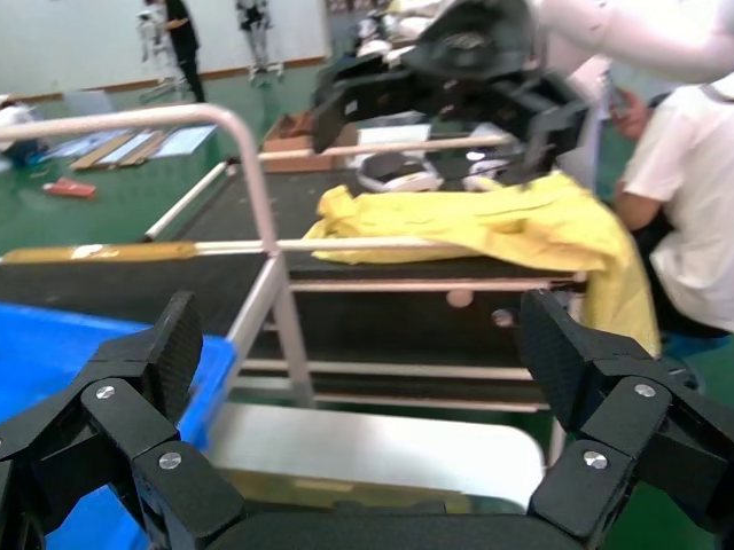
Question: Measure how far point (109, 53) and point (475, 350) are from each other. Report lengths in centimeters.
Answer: Point (475, 350) lies at a distance from point (109, 53) of about 666.4 centimeters.

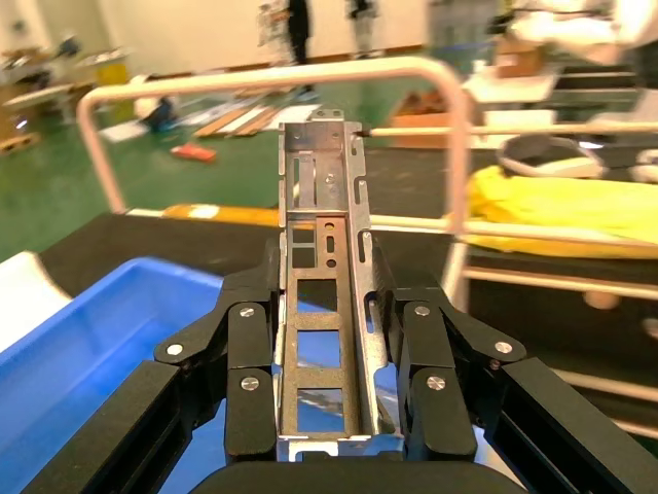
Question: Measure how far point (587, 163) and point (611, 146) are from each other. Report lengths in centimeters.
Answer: Point (611, 146) lies at a distance from point (587, 163) of about 20.2 centimeters.

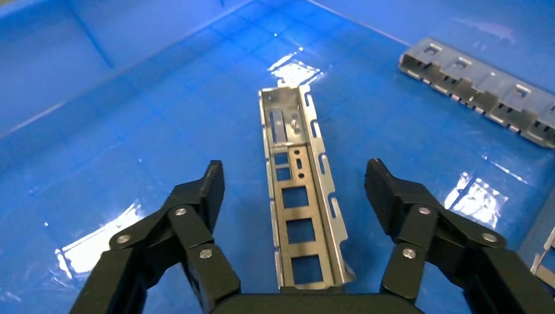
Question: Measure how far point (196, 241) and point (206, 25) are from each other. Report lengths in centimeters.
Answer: Point (206, 25) lies at a distance from point (196, 241) of about 23.5 centimeters.

